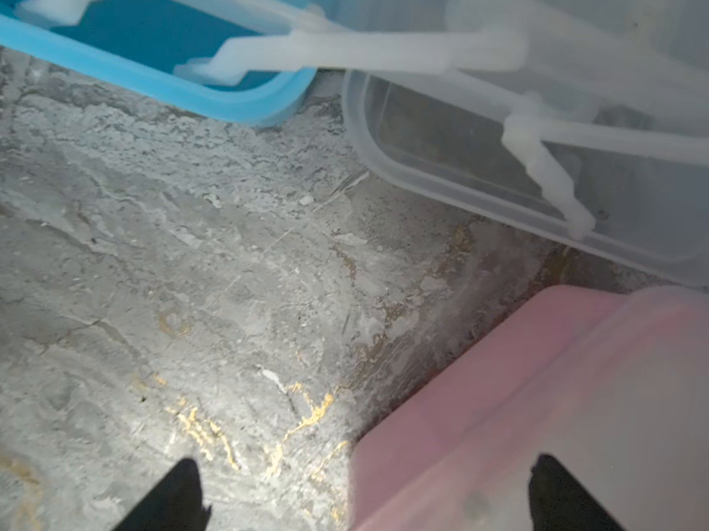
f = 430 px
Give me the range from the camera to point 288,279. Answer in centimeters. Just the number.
19.9

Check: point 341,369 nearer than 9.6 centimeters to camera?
no

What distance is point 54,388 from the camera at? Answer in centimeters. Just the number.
19.7

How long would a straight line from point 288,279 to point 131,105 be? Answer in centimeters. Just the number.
9.9

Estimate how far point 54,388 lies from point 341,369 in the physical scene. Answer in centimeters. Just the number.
12.5

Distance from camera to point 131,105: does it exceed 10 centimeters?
yes

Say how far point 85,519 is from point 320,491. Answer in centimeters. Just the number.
10.4

